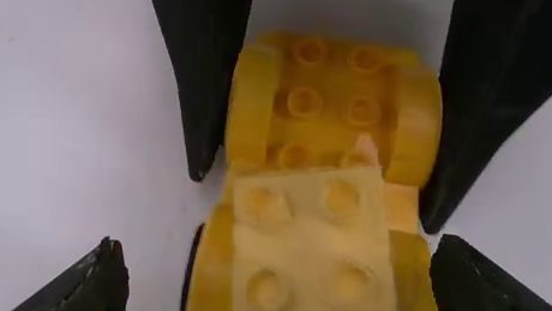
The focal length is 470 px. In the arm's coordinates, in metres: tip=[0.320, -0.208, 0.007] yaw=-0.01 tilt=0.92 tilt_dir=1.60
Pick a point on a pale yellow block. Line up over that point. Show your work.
Pale yellow block: at (312, 283)
Where the gripper would land: (270, 266)
Gap right in the image ≈ 0.008 m
Gap up in the image ≈ -0.004 m
Image right, in the arm's axes = (cos(yaw), sin(yaw)) = (cos(-0.01), sin(-0.01)) = (1.000, -0.010)
Image up, in the arm's axes = (-sin(yaw), cos(yaw)) = (0.010, 1.000)
Move = gap right × image right + gap up × image up = 0.008 × (1.000, -0.010) + (-0.004) × (0.010, 1.000) = (0.008, -0.004) m
Target = tip + move = (0.320, -0.208) + (0.008, -0.004) = (0.328, -0.212) m
Length of the move = √(0.008² + (-0.004)²) = 0.009 m
Already lined up (within 0.02 m)? 0.009 < 0.02, so yes
